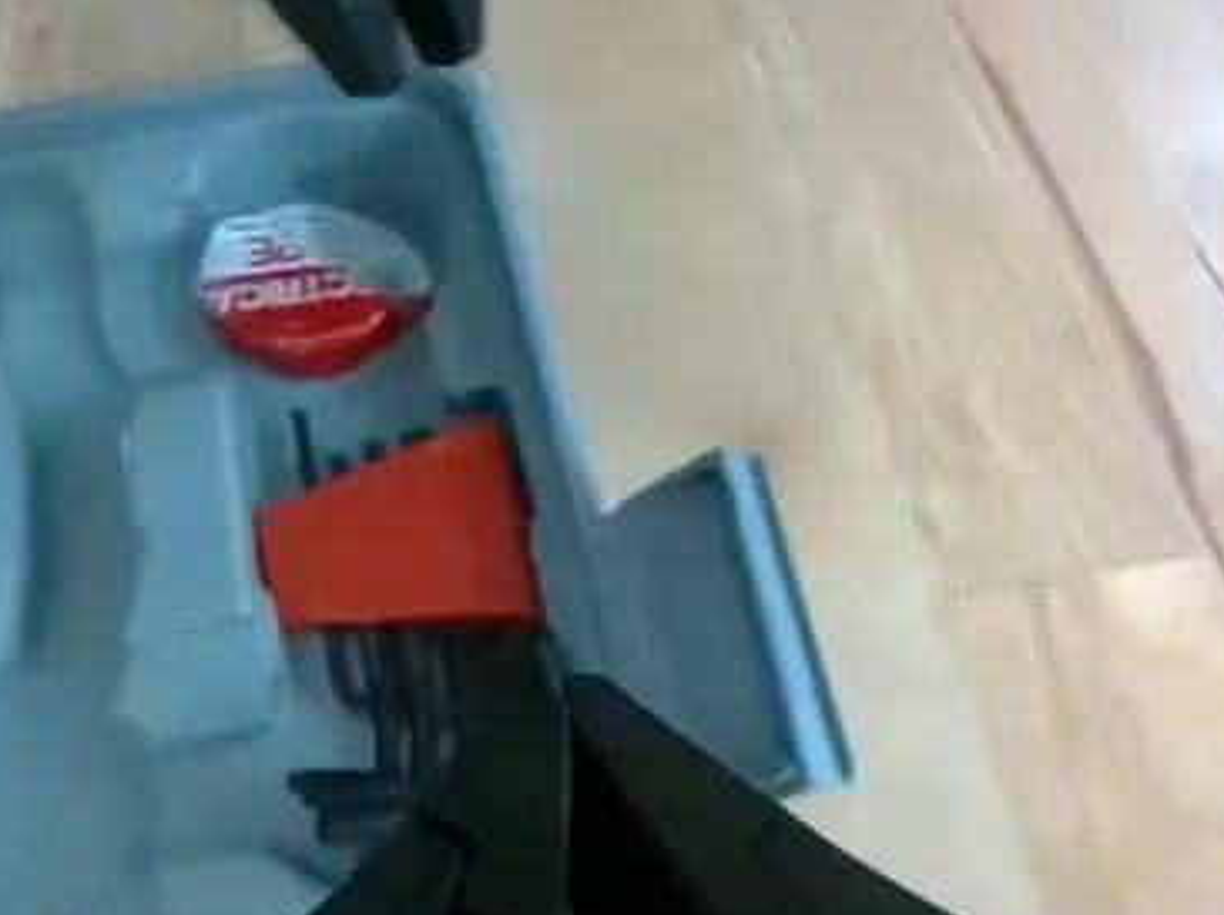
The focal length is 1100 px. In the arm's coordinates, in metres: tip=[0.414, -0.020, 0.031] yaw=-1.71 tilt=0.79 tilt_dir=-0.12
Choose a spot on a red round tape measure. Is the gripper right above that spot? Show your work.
Red round tape measure: at (313, 283)
Where the gripper would land: (552, 806)
Offset right in the picture ≈ -0.032 m
Offset up in the picture ≈ 0.069 m
Picture right, in the arm's axes = (cos(yaw), sin(yaw)) = (cos(-1.71), sin(-1.71)) = (-0.139, -0.990)
Picture up, in the arm's axes = (-sin(yaw), cos(yaw)) = (0.990, -0.139)
Move = offset right × picture right + offset up × picture up = -0.032 × (-0.139, -0.990) + 0.069 × (0.990, -0.139) = (0.073, 0.022) m
New position = tip + move = (0.414, -0.020) + (0.073, 0.022) = (0.487, 0.002) m
Distance to move = √(0.073² + 0.022²) = 0.076 m
Lined up (within 0.02 m)? 0.076 ≥ 0.02, so no
